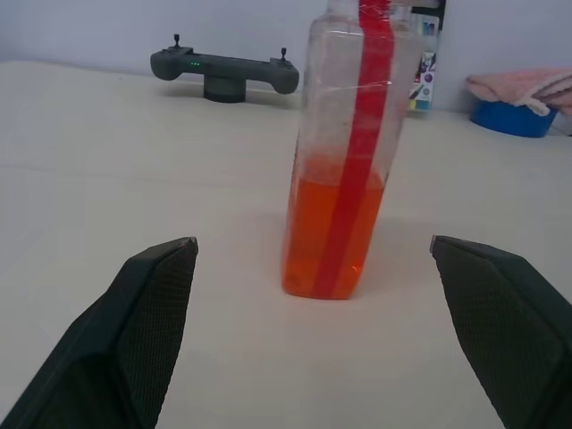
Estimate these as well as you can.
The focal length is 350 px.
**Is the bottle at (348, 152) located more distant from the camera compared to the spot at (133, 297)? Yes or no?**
yes

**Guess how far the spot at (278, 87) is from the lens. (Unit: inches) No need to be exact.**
20 inches

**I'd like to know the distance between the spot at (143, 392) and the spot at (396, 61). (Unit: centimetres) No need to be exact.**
13 centimetres

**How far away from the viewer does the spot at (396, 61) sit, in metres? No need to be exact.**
0.13 metres

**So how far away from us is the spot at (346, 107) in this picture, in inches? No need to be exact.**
6 inches

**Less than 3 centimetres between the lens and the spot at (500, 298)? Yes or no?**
no

